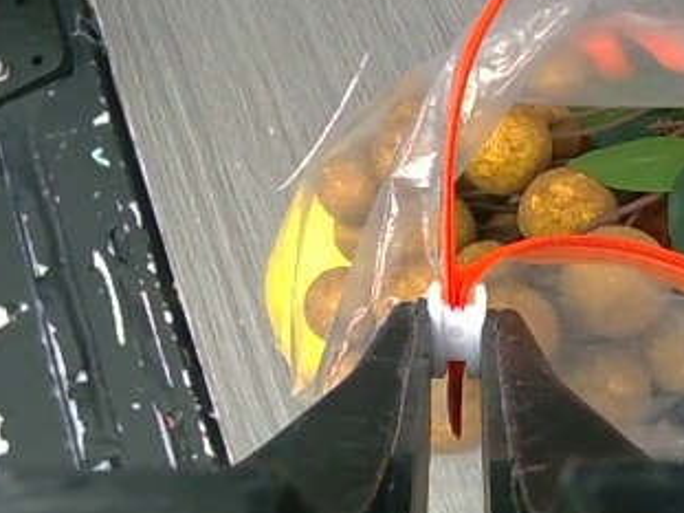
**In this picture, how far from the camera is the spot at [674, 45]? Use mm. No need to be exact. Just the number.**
174

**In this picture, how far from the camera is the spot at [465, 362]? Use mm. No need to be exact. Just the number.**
135

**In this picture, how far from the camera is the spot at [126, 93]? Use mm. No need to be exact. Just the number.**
460

